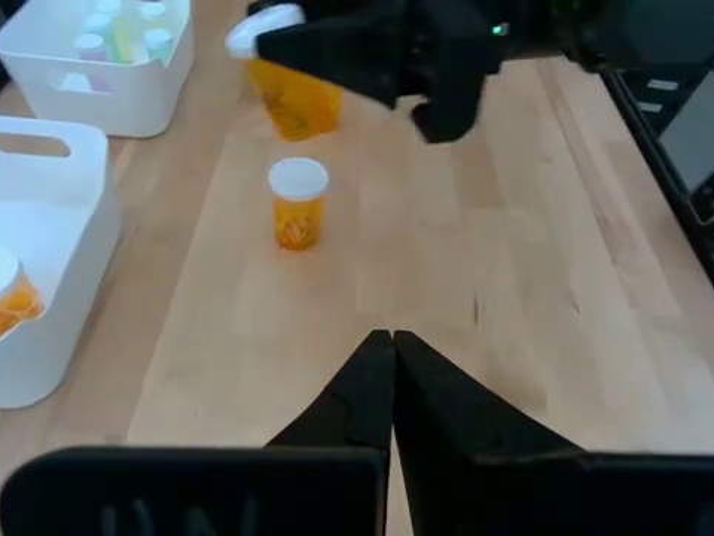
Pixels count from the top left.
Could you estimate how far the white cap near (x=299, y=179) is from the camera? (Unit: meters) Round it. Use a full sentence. The white cap near (x=299, y=179) appears at a camera distance of 0.37 m.
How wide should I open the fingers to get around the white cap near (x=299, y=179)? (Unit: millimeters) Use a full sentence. Width-wise, the white cap near (x=299, y=179) comes in at 45 mm.
